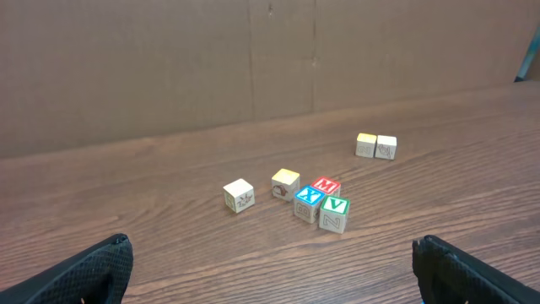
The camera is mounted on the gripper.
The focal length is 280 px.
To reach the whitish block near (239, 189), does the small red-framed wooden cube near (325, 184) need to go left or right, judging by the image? Left
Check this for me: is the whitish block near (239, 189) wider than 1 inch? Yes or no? Yes
